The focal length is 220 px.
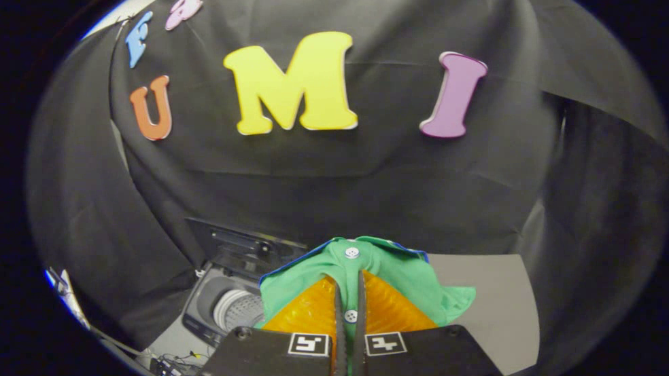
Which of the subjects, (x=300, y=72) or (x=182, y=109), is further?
(x=182, y=109)

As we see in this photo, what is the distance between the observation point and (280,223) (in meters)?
0.855

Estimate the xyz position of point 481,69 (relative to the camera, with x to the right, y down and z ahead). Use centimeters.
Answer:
(35.1, -33.8, 36.6)

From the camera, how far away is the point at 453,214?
64.9cm

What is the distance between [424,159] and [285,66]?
1.547 ft

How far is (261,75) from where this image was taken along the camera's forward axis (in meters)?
0.484

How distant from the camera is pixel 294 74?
472 millimetres

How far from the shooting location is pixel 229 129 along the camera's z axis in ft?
2.011

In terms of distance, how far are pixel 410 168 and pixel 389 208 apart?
0.597 ft

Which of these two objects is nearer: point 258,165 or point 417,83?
point 417,83

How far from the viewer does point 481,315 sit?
0.207m

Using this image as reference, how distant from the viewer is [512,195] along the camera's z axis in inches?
21.23

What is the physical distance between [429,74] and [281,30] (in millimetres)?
392

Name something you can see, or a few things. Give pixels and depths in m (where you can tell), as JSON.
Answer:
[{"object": "green shirt", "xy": [381, 272]}, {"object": "washing machine", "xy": [231, 303], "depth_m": 0.505}, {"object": "grey worktop", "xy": [496, 307], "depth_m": 0.211}]

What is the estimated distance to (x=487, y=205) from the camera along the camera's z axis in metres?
0.592

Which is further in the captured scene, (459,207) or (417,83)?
(459,207)

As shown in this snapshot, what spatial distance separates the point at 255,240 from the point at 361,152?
0.378 meters

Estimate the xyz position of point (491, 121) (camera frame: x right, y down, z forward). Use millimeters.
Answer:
(415, -205, 446)
